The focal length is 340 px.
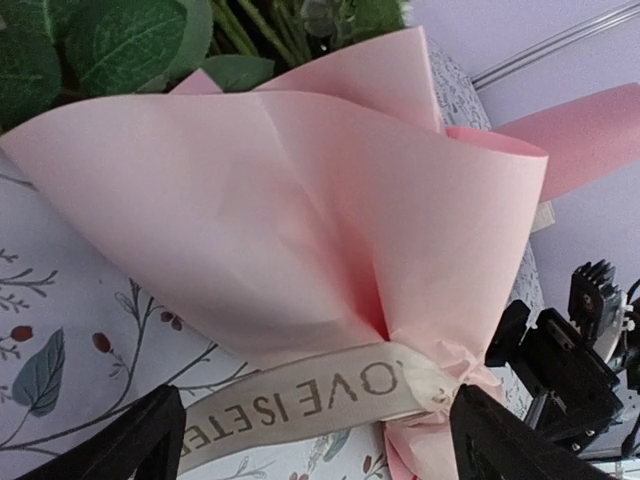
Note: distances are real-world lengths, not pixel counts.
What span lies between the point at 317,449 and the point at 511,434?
12.1cm

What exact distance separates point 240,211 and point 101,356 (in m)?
0.076

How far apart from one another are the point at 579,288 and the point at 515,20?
2.166 feet

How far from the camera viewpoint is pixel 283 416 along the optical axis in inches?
3.70

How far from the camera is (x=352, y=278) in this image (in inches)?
4.83

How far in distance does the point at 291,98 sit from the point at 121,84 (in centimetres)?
5.5

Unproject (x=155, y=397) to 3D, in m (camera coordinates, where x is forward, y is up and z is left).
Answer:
(0.081, -0.045, 0.045)

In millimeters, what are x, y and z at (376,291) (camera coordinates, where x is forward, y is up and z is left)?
(125, -21, -22)

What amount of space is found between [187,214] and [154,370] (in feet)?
0.221

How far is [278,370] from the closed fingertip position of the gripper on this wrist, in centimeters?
1.7

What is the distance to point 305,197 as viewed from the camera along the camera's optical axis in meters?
0.115

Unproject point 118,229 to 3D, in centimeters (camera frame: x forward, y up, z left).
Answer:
(8.9, 0.2, 5.9)

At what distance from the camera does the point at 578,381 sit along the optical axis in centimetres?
18.9

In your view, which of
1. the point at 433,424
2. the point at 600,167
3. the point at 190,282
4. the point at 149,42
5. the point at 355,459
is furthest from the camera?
the point at 600,167

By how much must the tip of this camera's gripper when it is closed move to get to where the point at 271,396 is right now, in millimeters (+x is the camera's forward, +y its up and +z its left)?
(2, 3, 14)

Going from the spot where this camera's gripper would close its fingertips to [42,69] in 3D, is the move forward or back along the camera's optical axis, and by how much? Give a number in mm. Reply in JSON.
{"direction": "back", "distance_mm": 24}

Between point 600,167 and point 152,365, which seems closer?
point 152,365

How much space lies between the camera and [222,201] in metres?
0.099

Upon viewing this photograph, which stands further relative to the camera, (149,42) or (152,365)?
(152,365)

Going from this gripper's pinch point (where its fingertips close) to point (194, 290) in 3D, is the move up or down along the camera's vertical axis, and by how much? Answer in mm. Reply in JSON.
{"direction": "up", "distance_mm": 35}

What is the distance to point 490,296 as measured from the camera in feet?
0.370

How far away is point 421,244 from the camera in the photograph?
0.105 meters

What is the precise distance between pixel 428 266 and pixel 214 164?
0.248 feet

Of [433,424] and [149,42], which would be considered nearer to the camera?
[149,42]

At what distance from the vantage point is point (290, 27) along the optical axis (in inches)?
4.71

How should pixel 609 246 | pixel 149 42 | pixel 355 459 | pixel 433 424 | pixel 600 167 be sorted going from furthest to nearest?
pixel 609 246, pixel 600 167, pixel 355 459, pixel 433 424, pixel 149 42

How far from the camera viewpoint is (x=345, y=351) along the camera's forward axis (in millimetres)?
97
